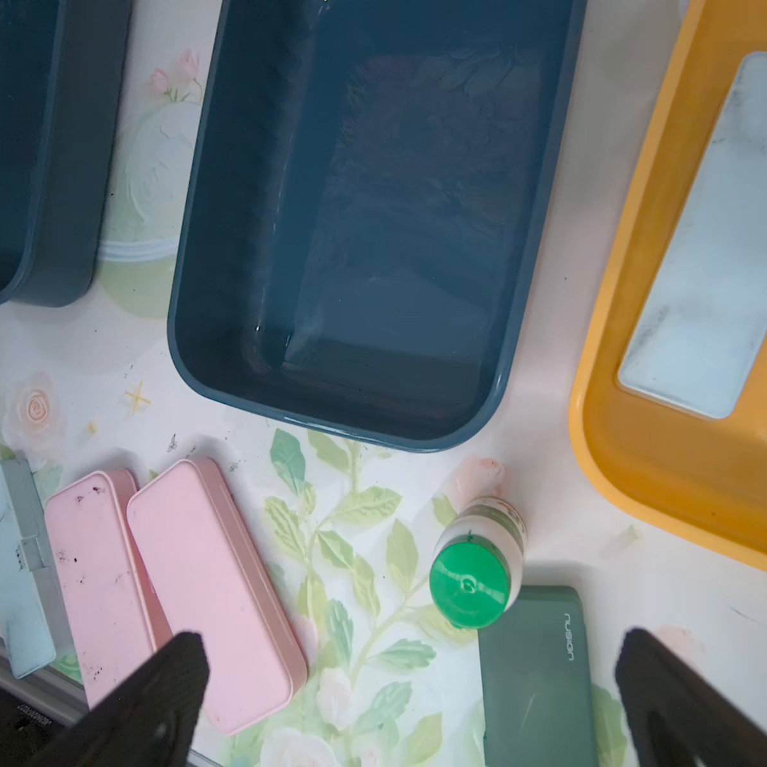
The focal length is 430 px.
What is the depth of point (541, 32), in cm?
30.6
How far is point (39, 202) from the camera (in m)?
0.36
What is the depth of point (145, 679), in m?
0.08
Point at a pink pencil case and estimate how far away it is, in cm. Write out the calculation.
Position in the image: (188, 528)
Endpoints: (165, 615), (265, 571)
Size in the image = sqrt((265 - 165)**2 + (615 - 571)**2) = 109 px
True size ~ 9.4 cm
Distance = focal length * true size / size in the image = 430 * 9.4 / 109 = 37.1 cm
